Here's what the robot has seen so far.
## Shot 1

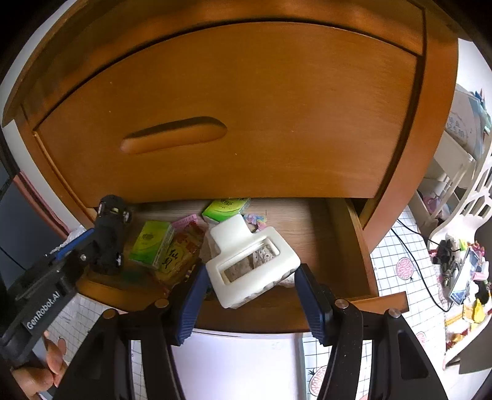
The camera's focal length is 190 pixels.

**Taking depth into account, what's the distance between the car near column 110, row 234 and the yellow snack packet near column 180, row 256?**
95 mm

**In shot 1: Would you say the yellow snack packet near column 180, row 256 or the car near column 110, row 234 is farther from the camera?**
The yellow snack packet

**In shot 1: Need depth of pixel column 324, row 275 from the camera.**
220 mm

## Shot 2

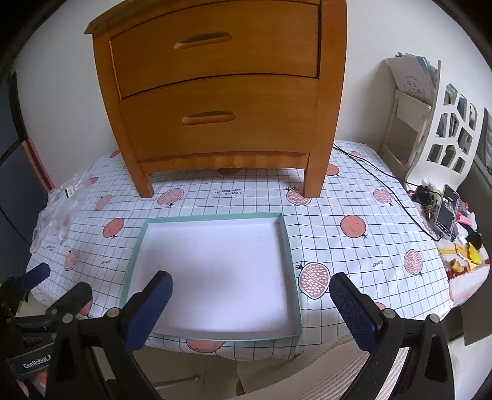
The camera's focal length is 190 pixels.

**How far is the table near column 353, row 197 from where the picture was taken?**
456 mm

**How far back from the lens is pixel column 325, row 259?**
341 mm

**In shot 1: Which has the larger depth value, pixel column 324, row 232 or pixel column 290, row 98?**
Pixel column 324, row 232

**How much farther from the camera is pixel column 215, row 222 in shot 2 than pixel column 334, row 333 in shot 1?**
357 mm

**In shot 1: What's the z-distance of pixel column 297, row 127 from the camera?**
116 mm

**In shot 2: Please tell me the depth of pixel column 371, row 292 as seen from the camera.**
282 mm

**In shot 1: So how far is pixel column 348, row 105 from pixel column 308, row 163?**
56 mm

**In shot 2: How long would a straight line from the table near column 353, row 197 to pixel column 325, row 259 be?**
224 mm

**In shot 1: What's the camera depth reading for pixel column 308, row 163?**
139 mm

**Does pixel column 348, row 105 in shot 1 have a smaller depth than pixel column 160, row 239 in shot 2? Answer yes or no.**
Yes

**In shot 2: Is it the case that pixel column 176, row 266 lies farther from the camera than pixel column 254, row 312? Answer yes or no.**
Yes

